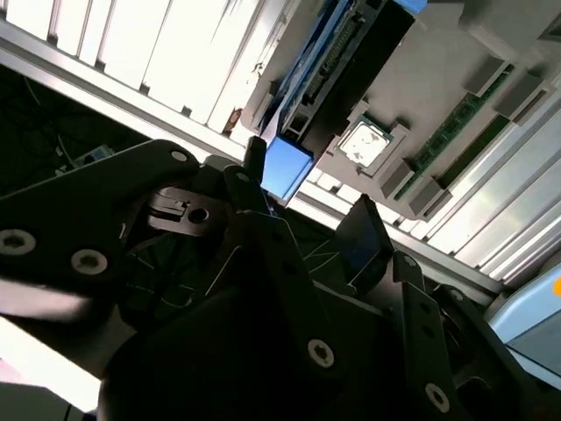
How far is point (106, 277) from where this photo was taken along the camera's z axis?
0.06m

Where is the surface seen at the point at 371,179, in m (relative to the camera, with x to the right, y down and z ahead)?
(0.085, -0.027, 0.320)

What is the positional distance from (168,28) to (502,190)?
34.4 centimetres

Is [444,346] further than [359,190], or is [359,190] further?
[359,190]

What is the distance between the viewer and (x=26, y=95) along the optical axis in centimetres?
111.2

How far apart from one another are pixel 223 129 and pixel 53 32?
0.15 m

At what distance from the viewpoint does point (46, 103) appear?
44.36 inches

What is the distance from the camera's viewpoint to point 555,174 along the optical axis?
0.33 m

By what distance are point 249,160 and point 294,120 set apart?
0.04 m

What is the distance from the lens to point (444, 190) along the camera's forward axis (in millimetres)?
313

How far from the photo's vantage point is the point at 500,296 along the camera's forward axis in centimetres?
40.0

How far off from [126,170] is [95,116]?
4.071 ft

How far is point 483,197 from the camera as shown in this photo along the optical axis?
0.35 metres

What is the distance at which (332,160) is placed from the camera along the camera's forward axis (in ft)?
1.05

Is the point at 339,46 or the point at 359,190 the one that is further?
the point at 359,190

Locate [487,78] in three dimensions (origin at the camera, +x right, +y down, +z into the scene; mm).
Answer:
(159, -100, 262)

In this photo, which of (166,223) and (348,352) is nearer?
(348,352)
